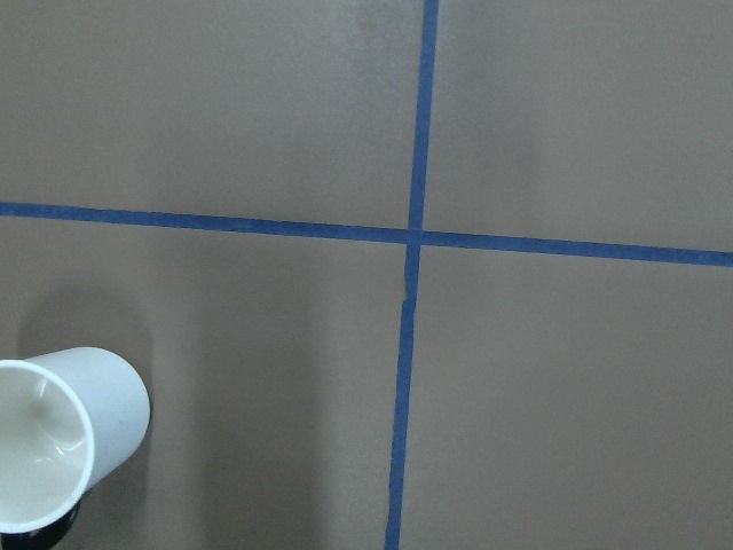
Less than 600 millimeters between the lens and the spot at pixel (533, 195)?
yes
From the spot at pixel (274, 325), how far is the spot at pixel (261, 354) (millimetres)?
The 3D distance between the spot at pixel (274, 325) and the spot at pixel (261, 354) comes to 22 millimeters.
Estimate the distance between the camera and the spot at pixel (261, 354). Report lengths in millimetres.
The distance between the lens and the spot at pixel (261, 354) is 374 millimeters.
Give me the range from the camera to the spot at pixel (141, 120). Report lengths in millimetres.
The range from the camera to the spot at pixel (141, 120) is 374 millimeters.
The spot at pixel (635, 276) and the spot at pixel (141, 120): distance (millimetres)?
A straight line from the spot at pixel (635, 276) to the spot at pixel (141, 120) would be 362 millimeters long.
